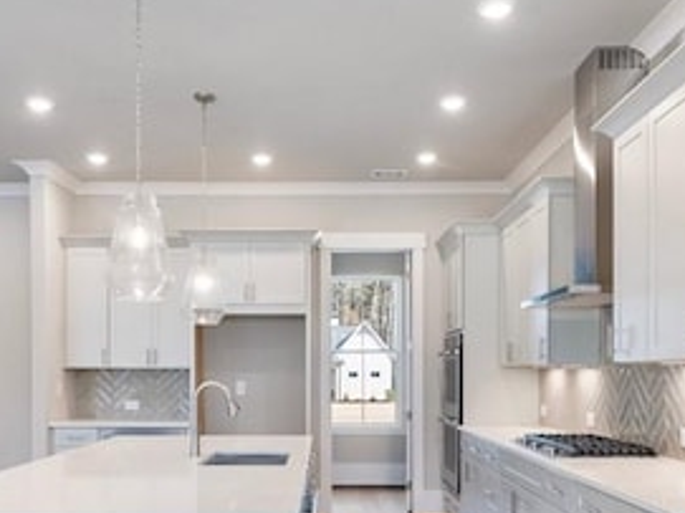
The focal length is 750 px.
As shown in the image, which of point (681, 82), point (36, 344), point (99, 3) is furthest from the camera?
point (36, 344)

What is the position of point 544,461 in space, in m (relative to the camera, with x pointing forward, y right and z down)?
(3.42, 0.94, 0.96)

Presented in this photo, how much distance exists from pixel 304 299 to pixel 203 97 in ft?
6.91

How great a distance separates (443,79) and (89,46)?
194 cm

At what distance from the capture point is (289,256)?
6.33 meters

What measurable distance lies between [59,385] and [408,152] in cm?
338

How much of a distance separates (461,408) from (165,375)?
2.57 metres

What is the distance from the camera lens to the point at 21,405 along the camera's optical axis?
6503mm

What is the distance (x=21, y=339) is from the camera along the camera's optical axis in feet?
21.8

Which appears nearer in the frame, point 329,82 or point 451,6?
point 451,6

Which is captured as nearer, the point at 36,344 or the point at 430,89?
the point at 430,89

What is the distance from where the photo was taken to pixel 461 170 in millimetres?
6470

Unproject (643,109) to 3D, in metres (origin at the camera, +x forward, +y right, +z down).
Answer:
(3.27, 1.24, -0.58)

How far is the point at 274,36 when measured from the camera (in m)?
3.93

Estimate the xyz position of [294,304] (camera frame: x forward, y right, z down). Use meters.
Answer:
(6.26, -0.41, 0.43)

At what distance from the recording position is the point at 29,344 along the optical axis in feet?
21.7

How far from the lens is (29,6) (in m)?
3.56

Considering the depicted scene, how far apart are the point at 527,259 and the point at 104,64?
2870 mm

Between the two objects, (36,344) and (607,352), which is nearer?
(607,352)

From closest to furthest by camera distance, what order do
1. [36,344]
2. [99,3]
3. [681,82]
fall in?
1. [681,82]
2. [99,3]
3. [36,344]

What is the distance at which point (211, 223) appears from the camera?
6.71 metres

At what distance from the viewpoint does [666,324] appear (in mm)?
2983

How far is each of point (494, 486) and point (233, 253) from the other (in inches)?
118
